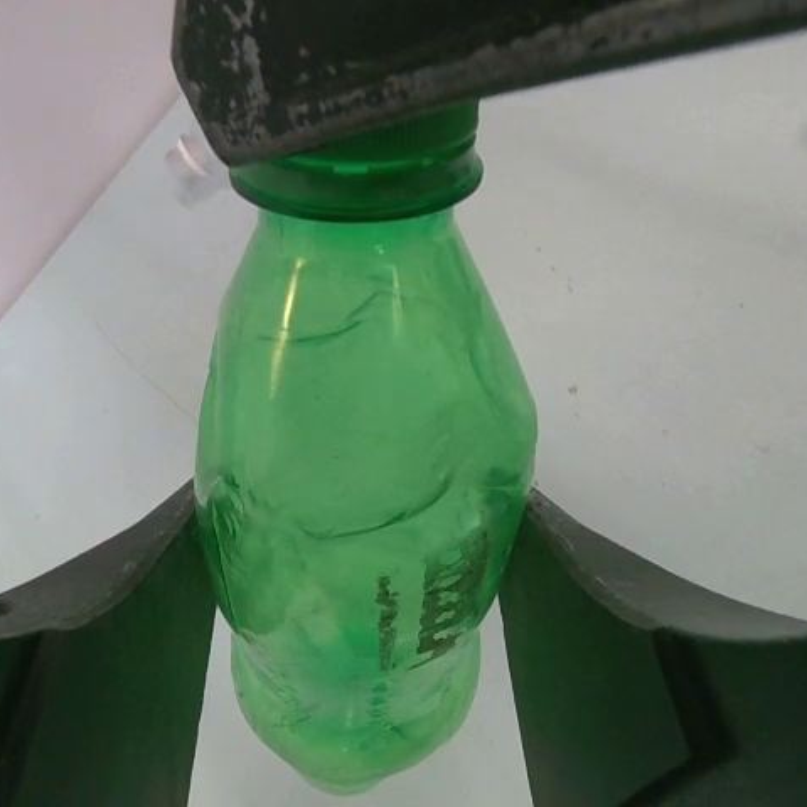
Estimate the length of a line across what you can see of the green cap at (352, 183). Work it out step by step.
True span: about 2.6 cm
Edge pixels: (266, 208), (472, 150)
Span in pixels = sqrt((472 - 266)^2 + (208 - 150)^2) = 214 px
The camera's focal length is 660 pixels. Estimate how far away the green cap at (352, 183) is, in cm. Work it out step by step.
Depth = focal length * true span / span in pixels = 660 * 2.6 / 214 = 8.0 cm
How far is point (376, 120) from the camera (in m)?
0.060
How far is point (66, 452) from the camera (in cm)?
47.1
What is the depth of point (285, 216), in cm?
7.9
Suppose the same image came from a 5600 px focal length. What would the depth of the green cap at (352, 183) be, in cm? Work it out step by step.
Depth = focal length * true span / span in pixels = 5600 * 2.6 / 214 = 68.0 cm
